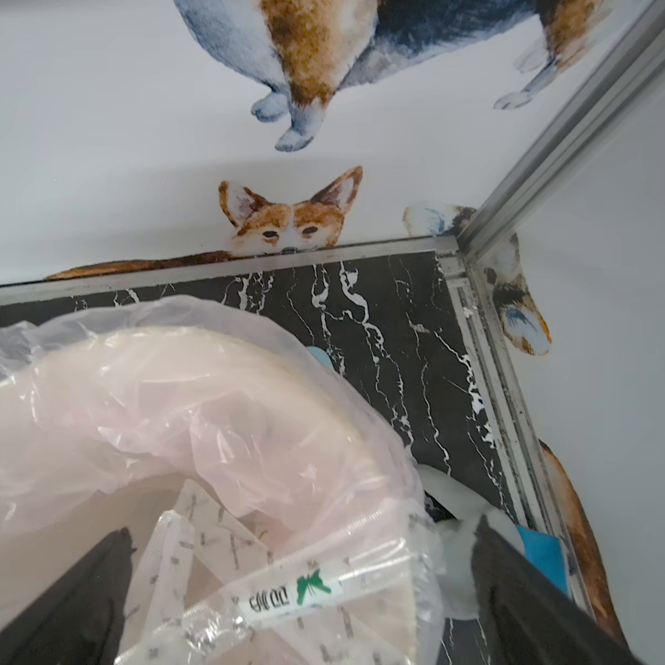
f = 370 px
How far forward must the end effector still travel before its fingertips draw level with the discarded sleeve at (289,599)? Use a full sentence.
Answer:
The discarded sleeve at (289,599) lies ahead of the gripper tips, along the gripper axis, by 0.024 m.
